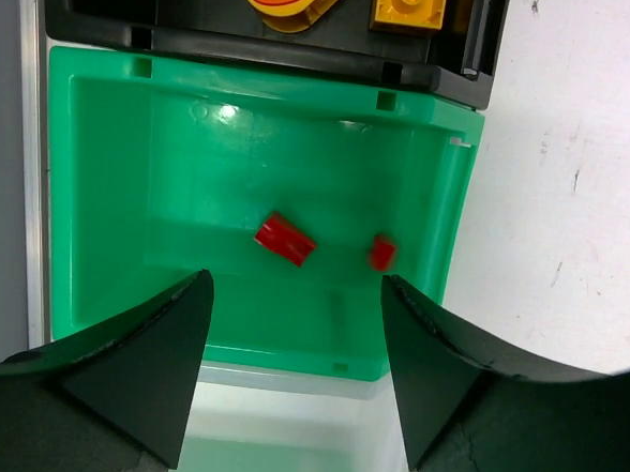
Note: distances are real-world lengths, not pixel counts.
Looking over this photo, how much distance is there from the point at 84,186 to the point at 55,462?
0.126 meters

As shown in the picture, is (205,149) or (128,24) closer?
(128,24)

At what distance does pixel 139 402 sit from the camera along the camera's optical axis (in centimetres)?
8.9

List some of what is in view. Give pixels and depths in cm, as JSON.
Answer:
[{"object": "green bin", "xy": [110, 164], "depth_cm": 18.5}, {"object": "pale translucent bin", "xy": [293, 442], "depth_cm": 28.5}, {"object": "black bin", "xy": [293, 51], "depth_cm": 14.6}]

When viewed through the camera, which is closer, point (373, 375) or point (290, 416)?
point (373, 375)

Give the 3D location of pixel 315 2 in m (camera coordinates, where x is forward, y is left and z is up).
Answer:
(0.192, 0.000, 0.108)

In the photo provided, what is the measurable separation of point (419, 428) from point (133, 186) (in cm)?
17.9

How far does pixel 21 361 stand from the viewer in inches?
2.79

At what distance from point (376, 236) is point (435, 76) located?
4.29 inches

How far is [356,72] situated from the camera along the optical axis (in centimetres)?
14.8

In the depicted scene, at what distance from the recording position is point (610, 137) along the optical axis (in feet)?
0.760

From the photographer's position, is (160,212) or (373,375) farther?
(160,212)

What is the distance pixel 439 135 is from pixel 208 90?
0.348ft

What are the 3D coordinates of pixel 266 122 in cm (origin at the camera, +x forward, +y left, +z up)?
(22.7, 2.6, 6.2)

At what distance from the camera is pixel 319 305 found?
0.741 ft

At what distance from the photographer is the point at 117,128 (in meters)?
0.186

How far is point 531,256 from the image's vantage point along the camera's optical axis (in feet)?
0.822

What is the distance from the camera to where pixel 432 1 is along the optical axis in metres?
0.191
